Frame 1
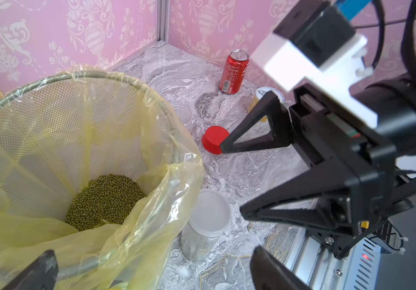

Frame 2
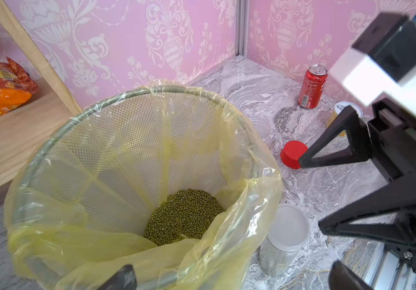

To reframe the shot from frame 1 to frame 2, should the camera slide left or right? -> Left
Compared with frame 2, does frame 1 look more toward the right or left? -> Right
